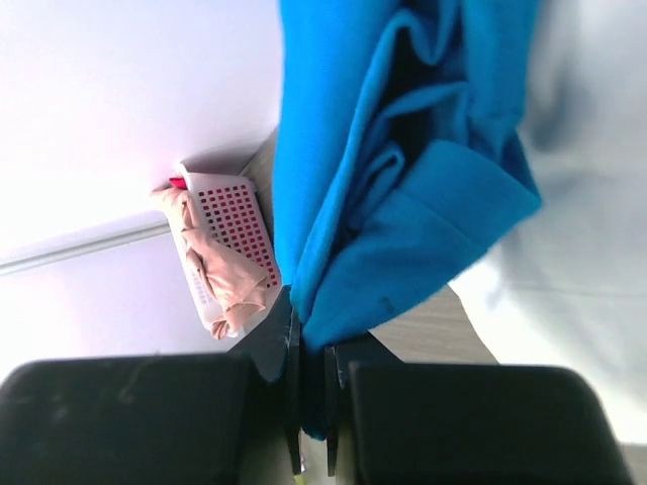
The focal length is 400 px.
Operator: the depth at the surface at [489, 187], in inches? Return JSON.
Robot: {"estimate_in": 4.5}
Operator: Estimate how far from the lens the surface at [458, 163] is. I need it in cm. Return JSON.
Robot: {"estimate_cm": 11.1}
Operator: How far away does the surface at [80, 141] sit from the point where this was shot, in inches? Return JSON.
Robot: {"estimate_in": 14.7}
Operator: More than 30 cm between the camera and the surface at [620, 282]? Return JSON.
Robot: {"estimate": false}
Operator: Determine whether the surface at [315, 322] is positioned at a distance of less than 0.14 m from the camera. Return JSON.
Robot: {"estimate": true}
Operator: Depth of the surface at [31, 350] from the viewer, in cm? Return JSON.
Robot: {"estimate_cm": 85.5}
